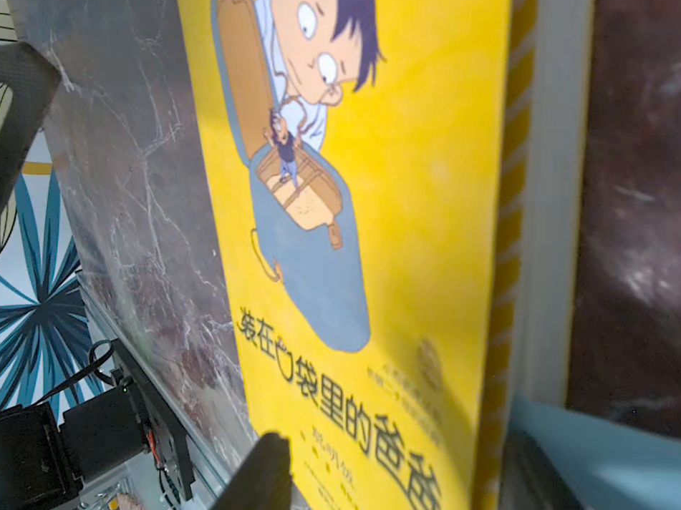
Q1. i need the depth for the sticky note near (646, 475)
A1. 9.0 centimeters

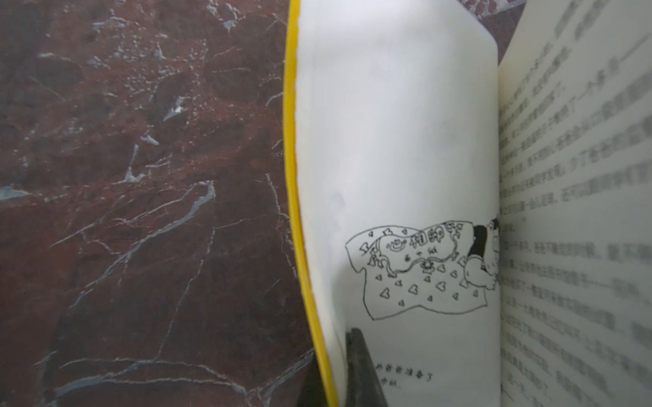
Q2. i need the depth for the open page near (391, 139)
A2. 9.9 centimeters

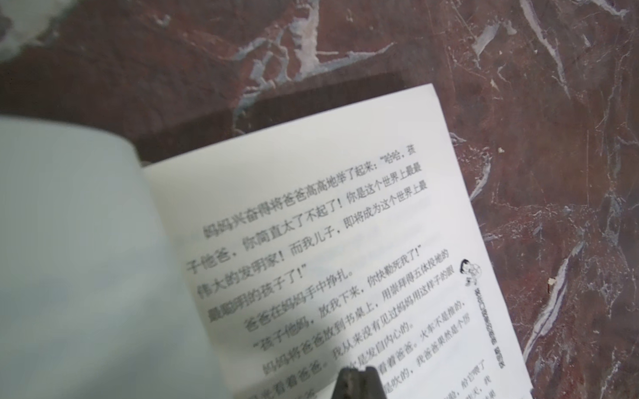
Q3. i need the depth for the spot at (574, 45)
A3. 22.0 centimeters

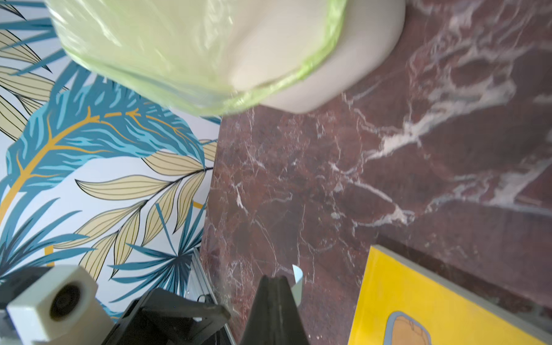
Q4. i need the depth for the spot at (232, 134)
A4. 55.4 centimeters

